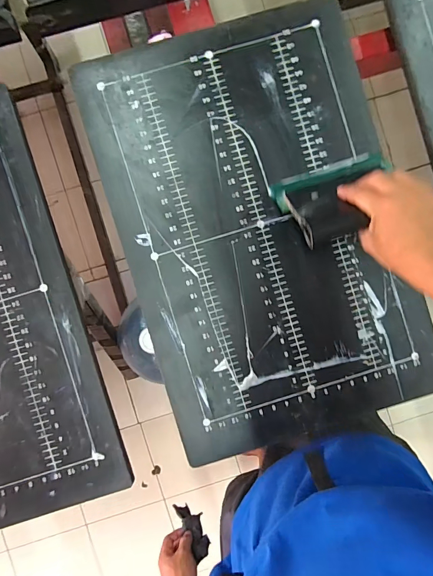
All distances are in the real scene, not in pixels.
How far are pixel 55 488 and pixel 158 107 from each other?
22.15 inches

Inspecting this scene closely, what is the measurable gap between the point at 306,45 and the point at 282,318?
39.5 centimetres

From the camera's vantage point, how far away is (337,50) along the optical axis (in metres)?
0.557

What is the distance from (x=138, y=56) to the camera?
0.564m

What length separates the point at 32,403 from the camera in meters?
0.504

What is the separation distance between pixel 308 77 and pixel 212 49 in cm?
14.3

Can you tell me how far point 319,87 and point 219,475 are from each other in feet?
4.312

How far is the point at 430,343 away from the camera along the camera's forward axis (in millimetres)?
513

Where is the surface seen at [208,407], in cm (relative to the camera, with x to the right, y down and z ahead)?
(-1.2, 17.4, 50.6)

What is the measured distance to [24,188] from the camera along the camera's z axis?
1.728 feet

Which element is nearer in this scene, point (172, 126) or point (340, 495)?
point (340, 495)

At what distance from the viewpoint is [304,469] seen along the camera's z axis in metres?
0.482

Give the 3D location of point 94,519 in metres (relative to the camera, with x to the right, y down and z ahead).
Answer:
(-0.485, 0.927, 1.361)

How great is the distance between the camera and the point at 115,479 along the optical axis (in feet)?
1.611

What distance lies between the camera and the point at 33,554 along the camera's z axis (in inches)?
53.47

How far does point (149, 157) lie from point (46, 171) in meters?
1.080

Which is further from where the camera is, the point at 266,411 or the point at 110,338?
the point at 110,338

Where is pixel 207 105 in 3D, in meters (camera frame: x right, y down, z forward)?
(-0.011, -0.258, 0.548)

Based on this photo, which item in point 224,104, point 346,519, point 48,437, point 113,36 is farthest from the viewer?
point 113,36

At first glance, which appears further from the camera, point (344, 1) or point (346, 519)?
point (344, 1)

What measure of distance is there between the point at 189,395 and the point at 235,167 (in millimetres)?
335

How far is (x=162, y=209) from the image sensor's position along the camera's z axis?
1.748 feet

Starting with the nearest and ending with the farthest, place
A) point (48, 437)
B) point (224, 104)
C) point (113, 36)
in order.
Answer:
point (48, 437) < point (224, 104) < point (113, 36)
